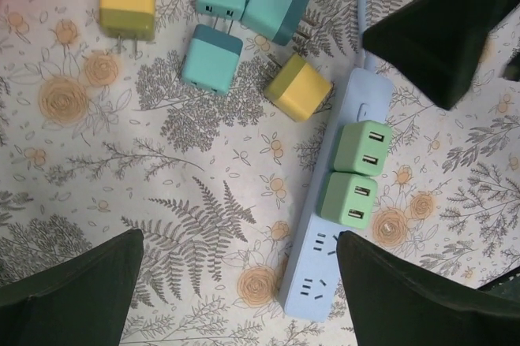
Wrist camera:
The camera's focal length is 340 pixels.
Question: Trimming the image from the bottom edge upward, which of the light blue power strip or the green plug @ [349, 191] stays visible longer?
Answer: the light blue power strip

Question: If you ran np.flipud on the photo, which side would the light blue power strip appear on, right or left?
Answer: right

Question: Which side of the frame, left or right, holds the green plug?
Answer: right

